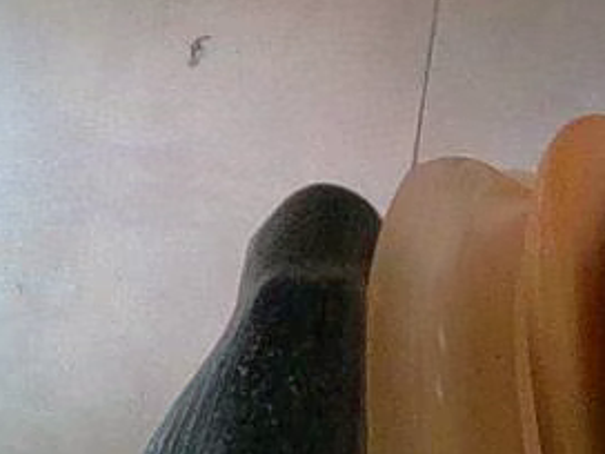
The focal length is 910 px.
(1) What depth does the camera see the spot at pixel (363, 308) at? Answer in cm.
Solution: That's 7.6 centimetres.
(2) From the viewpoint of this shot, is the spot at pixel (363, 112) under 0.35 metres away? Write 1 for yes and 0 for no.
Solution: 0
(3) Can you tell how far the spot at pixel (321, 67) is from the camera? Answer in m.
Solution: About 0.664 metres.
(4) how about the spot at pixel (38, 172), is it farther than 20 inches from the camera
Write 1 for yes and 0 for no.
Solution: 1
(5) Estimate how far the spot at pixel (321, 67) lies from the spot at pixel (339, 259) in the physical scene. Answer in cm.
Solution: Estimated: 59.8 centimetres.
